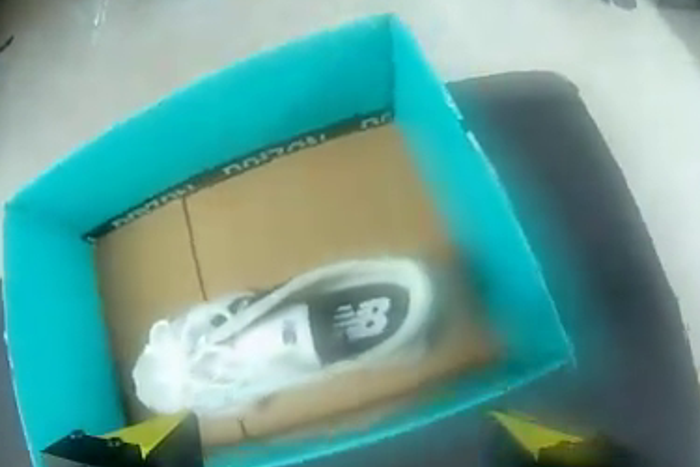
Can the hand, opened 14 cm, get around the shoe at pixel 236,350? (Y/N) Y
between the teal box and the shoebox at pixel 323,150 which is further from camera The shoebox
